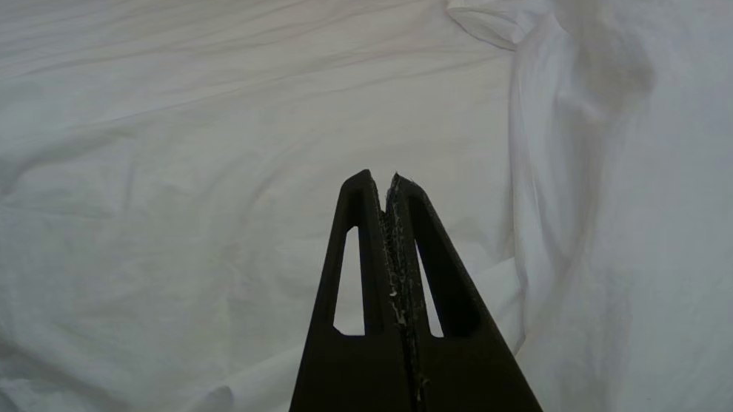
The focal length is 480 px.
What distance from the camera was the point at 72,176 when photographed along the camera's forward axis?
38.5 centimetres

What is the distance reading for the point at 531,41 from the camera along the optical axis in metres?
0.472

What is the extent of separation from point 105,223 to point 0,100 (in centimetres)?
17.1

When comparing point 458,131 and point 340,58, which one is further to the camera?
point 340,58

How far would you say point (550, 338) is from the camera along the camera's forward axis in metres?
0.314

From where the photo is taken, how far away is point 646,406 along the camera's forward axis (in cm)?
28.8

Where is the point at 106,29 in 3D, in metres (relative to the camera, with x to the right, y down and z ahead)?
(-0.342, -0.231, 0.611)

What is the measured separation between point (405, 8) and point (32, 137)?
19.84 inches

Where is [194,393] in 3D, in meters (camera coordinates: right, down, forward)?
(-0.131, 0.142, 0.353)

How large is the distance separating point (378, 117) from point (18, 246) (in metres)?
0.318

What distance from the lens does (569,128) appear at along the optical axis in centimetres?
38.6

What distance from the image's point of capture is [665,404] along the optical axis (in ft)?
0.944

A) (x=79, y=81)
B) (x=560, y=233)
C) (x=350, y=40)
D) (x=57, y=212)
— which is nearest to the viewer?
(x=560, y=233)

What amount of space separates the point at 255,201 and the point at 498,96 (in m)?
0.230

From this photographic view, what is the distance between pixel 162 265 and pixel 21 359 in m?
0.153

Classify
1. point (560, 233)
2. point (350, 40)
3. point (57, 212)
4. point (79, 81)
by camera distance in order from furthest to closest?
point (350, 40) > point (79, 81) > point (57, 212) > point (560, 233)

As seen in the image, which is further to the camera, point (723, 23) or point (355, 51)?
point (355, 51)

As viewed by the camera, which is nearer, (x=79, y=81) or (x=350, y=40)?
(x=79, y=81)

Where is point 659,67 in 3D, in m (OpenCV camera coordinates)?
(0.209, -0.099, 0.346)

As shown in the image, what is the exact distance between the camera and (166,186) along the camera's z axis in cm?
38.4

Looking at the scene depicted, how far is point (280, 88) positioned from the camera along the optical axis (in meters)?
0.443

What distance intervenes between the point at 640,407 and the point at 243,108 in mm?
370

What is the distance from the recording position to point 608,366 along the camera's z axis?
0.970ft
